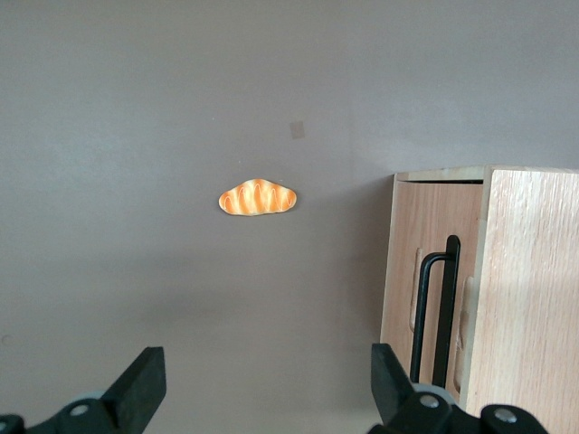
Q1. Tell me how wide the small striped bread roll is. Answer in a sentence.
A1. The span of the small striped bread roll from edge to edge is 2.5 inches.

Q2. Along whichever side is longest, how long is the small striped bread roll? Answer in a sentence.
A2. Tip to tip, the small striped bread roll measures about 5.3 inches.

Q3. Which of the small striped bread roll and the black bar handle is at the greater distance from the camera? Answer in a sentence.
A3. When the small striped bread roll and the black bar handle are compared by camera distance, the farther is the small striped bread roll.

